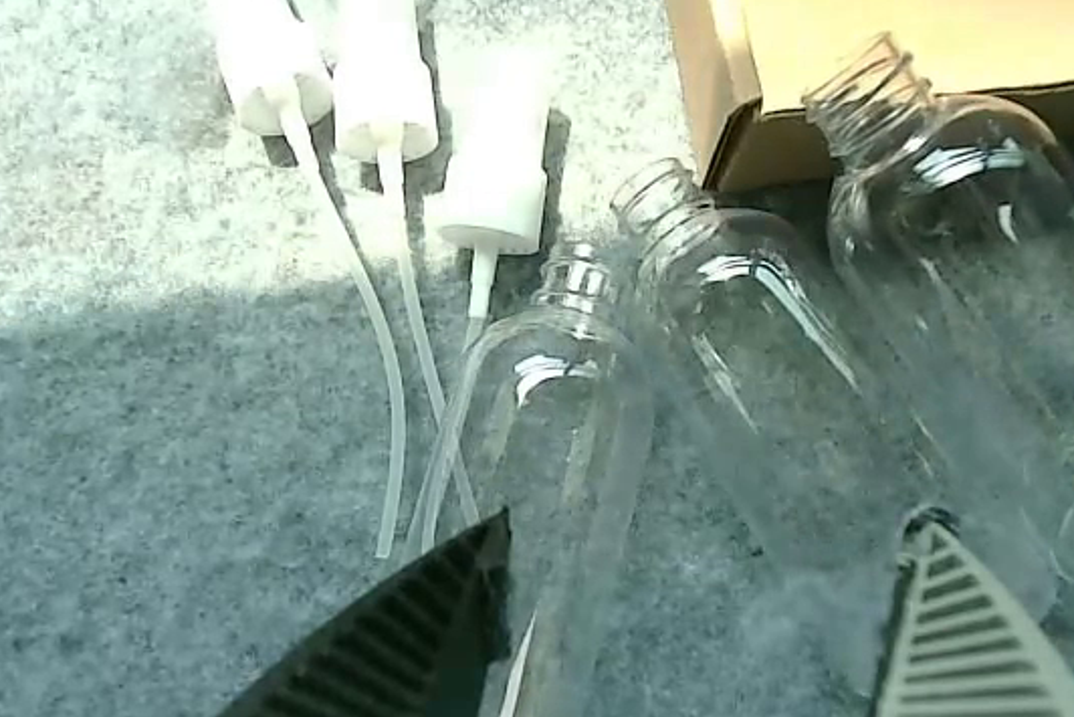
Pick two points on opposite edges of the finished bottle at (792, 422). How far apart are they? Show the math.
Real span ≈ 3.9 cm
Endpoints: (715, 471), (874, 371)
Span in pixels = √((874 − 715)² + (471 − 371)²) = 188 px
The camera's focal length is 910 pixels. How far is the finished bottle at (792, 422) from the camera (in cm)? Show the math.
Distance from the camera = focal length × real span / span in pixels = 910 × 3.9 / 188 = 18.9 cm
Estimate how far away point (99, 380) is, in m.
0.213
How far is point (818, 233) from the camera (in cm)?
20.9
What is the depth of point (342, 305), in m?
0.213
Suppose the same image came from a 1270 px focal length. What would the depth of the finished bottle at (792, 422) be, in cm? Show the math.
Distance from the camera = focal length × real span / span in pixels = 1270 × 3.9 / 188 = 26.3 cm
